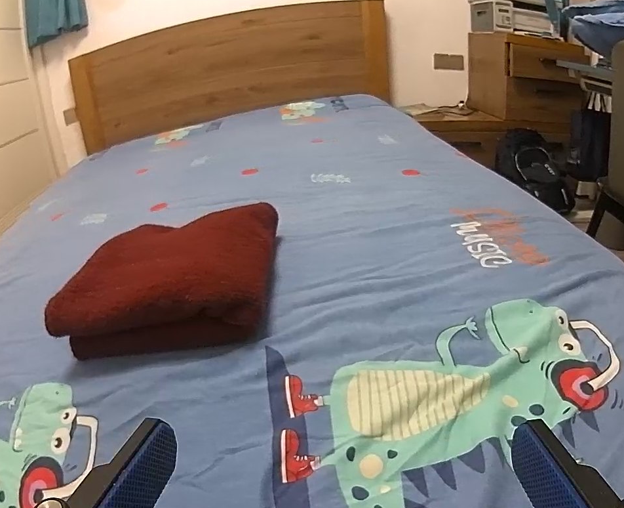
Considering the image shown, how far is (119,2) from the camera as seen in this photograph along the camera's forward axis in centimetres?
164.5

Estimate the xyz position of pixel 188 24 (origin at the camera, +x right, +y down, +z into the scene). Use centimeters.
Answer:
(-62.4, -114.1, 170.6)

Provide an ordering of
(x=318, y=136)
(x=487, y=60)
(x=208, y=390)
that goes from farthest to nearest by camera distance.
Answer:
(x=487, y=60) > (x=318, y=136) > (x=208, y=390)

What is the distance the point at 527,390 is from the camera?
32.0 cm

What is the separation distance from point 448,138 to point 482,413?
167.7 cm

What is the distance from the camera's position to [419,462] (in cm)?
28.3

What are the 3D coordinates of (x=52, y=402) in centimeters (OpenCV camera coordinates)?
(-30.6, 15.8, 37.5)

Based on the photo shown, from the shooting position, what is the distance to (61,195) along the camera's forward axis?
1202mm

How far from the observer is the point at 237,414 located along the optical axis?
0.345 metres

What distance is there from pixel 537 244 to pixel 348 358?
1.184ft

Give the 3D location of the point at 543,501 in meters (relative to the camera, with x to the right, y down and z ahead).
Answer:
(0.058, 0.062, 0.076)

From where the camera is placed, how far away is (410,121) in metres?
1.404

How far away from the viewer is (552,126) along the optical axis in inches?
66.27

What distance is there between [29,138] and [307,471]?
2.197m

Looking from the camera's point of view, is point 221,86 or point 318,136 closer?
point 318,136

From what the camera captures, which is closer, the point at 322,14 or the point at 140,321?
the point at 140,321

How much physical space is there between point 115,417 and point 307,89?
185.2cm

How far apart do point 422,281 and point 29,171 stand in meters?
2.052

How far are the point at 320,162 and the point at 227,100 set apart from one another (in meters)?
1.146

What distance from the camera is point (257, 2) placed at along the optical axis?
1739mm

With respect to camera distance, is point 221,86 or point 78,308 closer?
point 78,308

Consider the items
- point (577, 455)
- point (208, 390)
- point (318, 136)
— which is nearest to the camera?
point (577, 455)

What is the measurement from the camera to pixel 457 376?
34.7 centimetres
